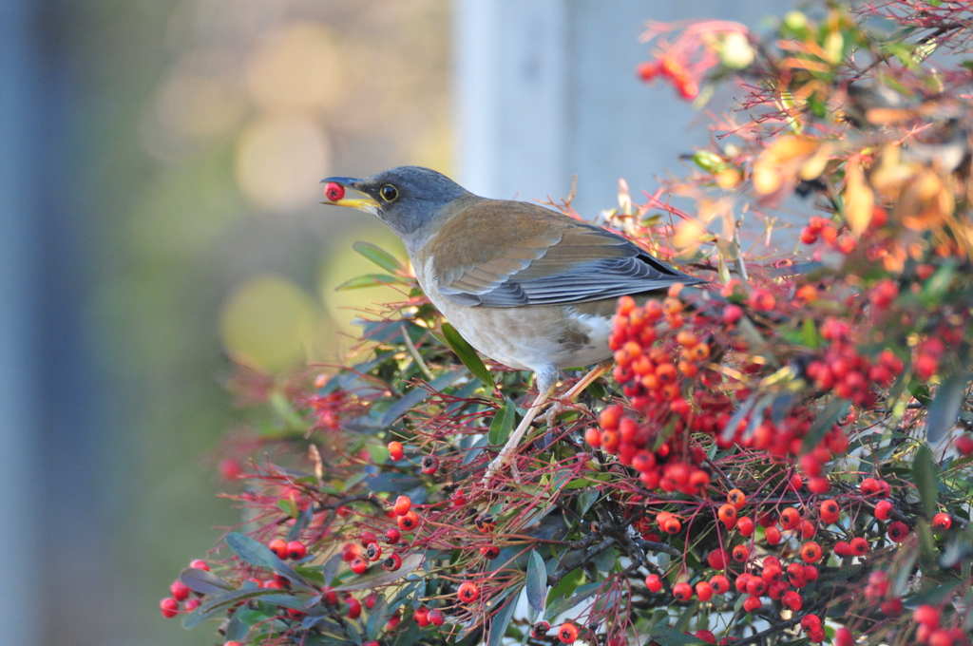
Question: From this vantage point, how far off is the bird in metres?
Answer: 0.560m, roughly.

